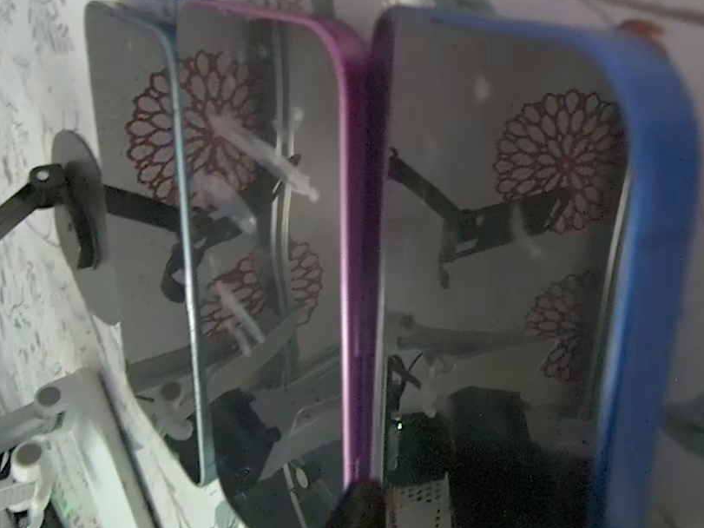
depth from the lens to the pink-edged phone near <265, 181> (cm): 13.8
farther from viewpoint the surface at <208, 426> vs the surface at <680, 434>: surface at <208, 426>
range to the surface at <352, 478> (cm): 14.1
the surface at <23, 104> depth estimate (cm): 34.2
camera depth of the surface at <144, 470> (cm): 30.9
